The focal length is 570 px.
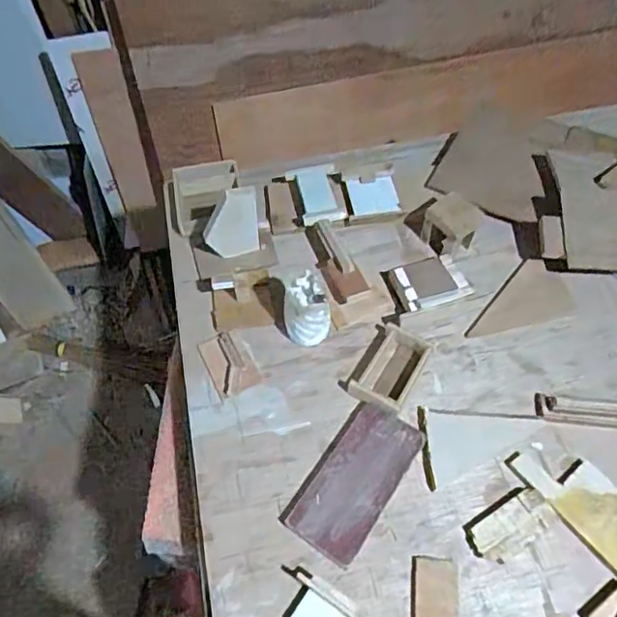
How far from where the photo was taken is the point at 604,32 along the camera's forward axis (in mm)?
1527

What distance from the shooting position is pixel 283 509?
2.324ft

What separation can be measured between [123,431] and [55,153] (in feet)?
2.947

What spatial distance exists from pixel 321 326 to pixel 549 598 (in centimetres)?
42.7

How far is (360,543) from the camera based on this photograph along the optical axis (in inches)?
26.40

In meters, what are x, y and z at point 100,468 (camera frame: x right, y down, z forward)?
(-0.583, 0.448, 1.581)

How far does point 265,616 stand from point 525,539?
317 millimetres

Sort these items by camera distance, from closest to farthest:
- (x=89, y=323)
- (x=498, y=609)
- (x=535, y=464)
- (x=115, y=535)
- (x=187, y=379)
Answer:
(x=498, y=609) → (x=535, y=464) → (x=187, y=379) → (x=115, y=535) → (x=89, y=323)

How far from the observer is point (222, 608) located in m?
0.656

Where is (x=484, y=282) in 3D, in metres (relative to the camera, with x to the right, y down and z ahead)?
(0.277, -0.040, 0.887)

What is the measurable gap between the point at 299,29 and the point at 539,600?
1.345 m

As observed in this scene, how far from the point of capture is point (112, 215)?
181.0cm

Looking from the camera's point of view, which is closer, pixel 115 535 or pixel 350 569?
pixel 350 569

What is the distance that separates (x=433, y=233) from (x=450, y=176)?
175mm

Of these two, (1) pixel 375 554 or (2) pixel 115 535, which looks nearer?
(1) pixel 375 554

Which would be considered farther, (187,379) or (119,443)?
(119,443)

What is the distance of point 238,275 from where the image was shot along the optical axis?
867 millimetres

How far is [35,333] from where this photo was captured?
176.0 centimetres

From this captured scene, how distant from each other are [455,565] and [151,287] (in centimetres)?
142.5

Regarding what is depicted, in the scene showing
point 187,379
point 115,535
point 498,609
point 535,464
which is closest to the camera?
point 498,609

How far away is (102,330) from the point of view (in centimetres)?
179.2

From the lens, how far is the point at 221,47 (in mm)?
1391

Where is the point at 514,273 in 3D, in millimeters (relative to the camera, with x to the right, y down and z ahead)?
(326, -56, 897)
